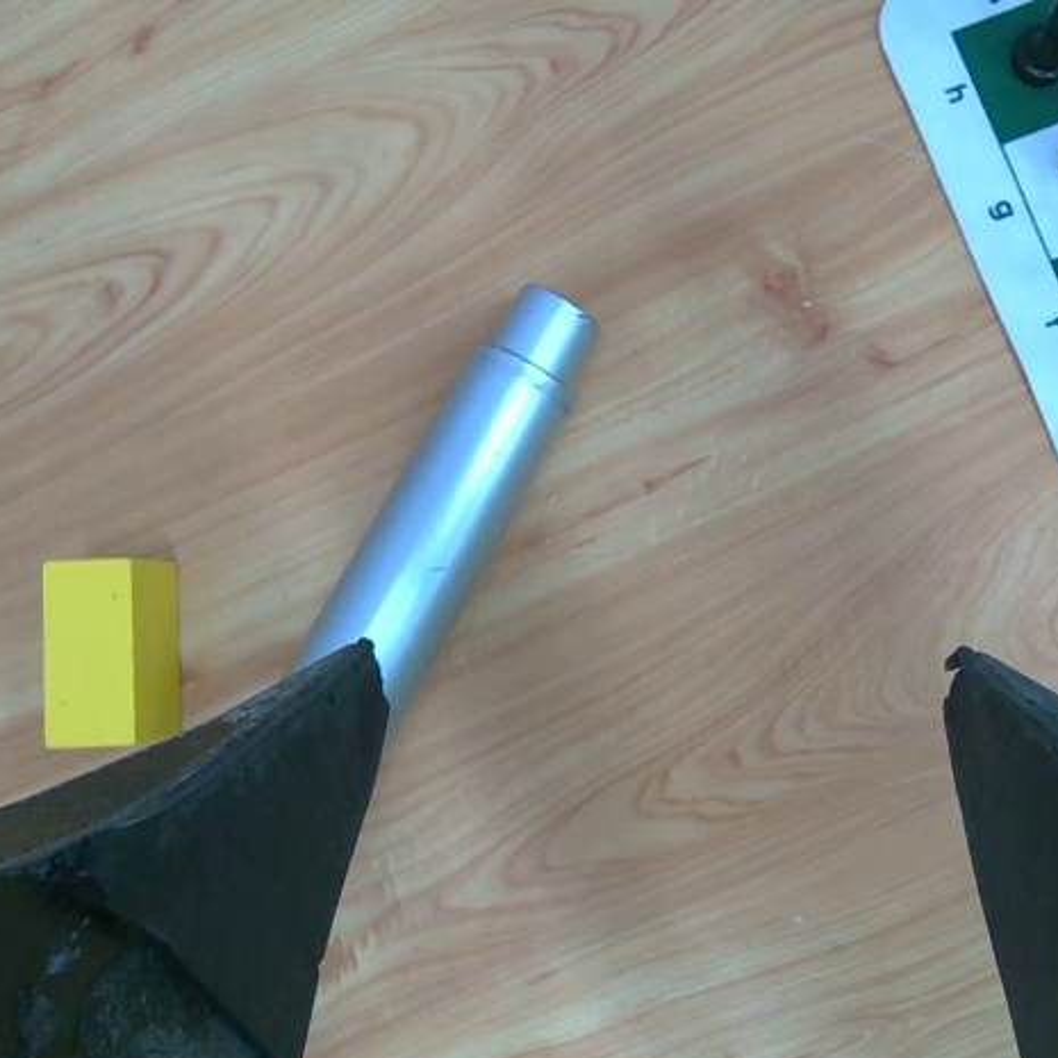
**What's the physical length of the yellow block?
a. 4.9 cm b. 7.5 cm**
a

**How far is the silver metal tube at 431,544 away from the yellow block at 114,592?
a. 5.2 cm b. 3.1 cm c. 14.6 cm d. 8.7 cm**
d

